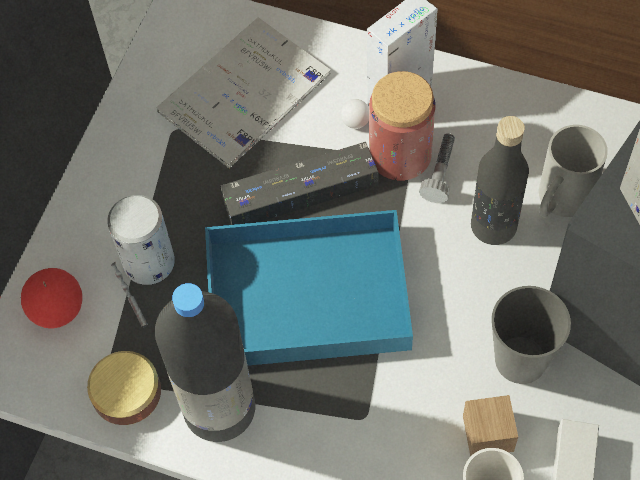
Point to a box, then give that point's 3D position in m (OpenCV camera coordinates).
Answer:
[300, 185], at (-0.025, -0.070, 1.679)

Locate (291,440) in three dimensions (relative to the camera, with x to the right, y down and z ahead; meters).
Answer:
(-0.034, 0.239, 1.560)

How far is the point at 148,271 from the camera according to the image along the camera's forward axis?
5.329 feet

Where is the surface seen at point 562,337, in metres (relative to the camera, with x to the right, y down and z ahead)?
(0.279, 0.112, 1.510)

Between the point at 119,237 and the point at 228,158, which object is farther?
the point at 228,158

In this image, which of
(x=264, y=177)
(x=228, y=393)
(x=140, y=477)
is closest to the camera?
(x=228, y=393)

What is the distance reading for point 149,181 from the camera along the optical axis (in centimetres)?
173.4

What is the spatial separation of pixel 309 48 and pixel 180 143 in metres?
0.23

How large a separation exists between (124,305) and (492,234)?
0.47 metres

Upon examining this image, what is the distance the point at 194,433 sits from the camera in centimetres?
156.4

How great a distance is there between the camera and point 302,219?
164.9 centimetres

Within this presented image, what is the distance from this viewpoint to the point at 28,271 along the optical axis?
1677mm

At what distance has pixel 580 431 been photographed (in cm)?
151.6

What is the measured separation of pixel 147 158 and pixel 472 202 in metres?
0.44

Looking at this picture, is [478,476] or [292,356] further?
[292,356]

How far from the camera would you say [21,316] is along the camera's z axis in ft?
5.41

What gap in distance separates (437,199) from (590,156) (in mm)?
201

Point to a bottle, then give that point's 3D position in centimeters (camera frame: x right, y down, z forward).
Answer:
(500, 185), at (21.3, -6.4, 154.5)

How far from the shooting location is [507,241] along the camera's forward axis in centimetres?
167.3
